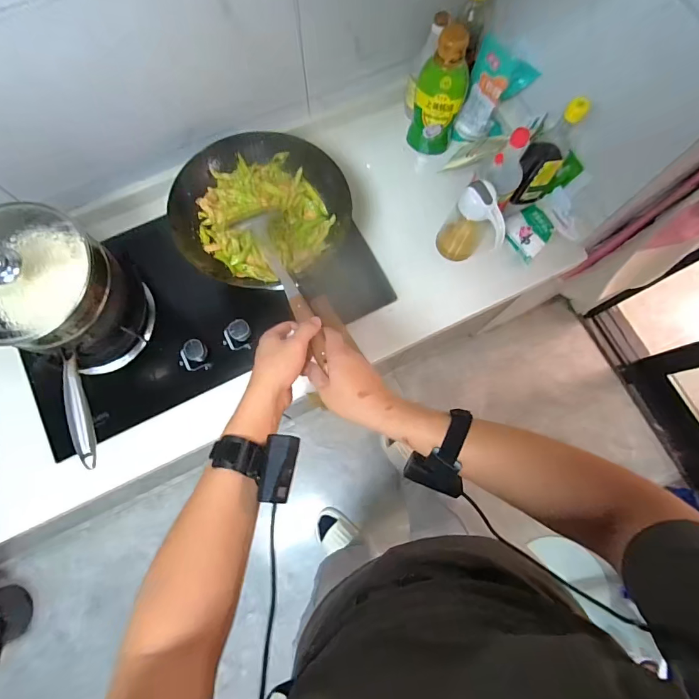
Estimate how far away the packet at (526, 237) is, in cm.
88.4
